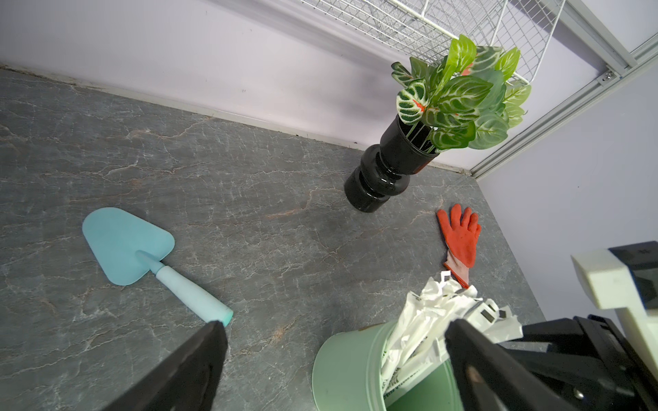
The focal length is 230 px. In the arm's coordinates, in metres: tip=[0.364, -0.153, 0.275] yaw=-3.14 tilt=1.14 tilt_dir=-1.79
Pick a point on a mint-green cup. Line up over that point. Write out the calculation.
Mint-green cup: at (345, 378)
Going straight down, the gripper lands at: (241, 364)
Gap right in the image ≈ 0.092 m
Gap up in the image ≈ -0.013 m
Image right, in the arm's axes = (cos(yaw), sin(yaw)) = (cos(-3.14), sin(-3.14)) = (-1.000, -0.002)
Image up, in the arm's axes = (-sin(yaw), cos(yaw)) = (0.002, -1.000)
Move = gap right · image right + gap up · image up = 0.092 · (-1.000, -0.002) + (-0.013) · (0.002, -1.000) = (-0.092, 0.013) m
New position = tip + move = (0.364, -0.153) + (-0.092, 0.013) = (0.272, -0.140) m
Distance to move = √((-0.092)² + 0.013²) = 0.093 m
Lined up before moving (within 0.02 m)? 0.093 ≥ 0.02, so no
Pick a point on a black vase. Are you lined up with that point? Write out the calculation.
Black vase: at (394, 159)
Going straight down, the gripper lands at: (241, 364)
Gap right in the image ≈ 0.158 m
Gap up in the image ≈ 0.257 m
Image right, in the arm's axes = (cos(yaw), sin(yaw)) = (cos(-3.14), sin(-3.14)) = (-1.000, -0.002)
Image up, in the arm's axes = (-sin(yaw), cos(yaw)) = (0.002, -1.000)
Move = gap right · image right + gap up · image up = 0.158 · (-1.000, -0.002) + 0.257 · (0.002, -1.000) = (-0.157, -0.257) m
New position = tip + move = (0.364, -0.153) + (-0.157, -0.257) = (0.207, -0.410) m
Distance to move = √((-0.157)² + (-0.257)²) = 0.301 m
Lined up (within 0.02 m)? 0.301 ≥ 0.02, so no
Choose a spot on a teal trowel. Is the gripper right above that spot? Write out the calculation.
Teal trowel: at (129, 244)
Going straight down, the gripper lands at: (241, 364)
Gap right in the image ≈ -0.158 m
Gap up in the image ≈ 0.110 m
Image right, in the arm's axes = (cos(yaw), sin(yaw)) = (cos(-3.14), sin(-3.14)) = (-1.000, -0.002)
Image up, in the arm's axes = (-sin(yaw), cos(yaw)) = (0.002, -1.000)
Move = gap right · image right + gap up · image up = -0.158 · (-1.000, -0.002) + 0.110 · (0.002, -1.000) = (0.158, -0.110) m
New position = tip + move = (0.364, -0.153) + (0.158, -0.110) = (0.522, -0.263) m
Distance to move = √(0.158² + (-0.110)²) = 0.193 m
Lined up (within 0.02 m)? 0.193 ≥ 0.02, so no
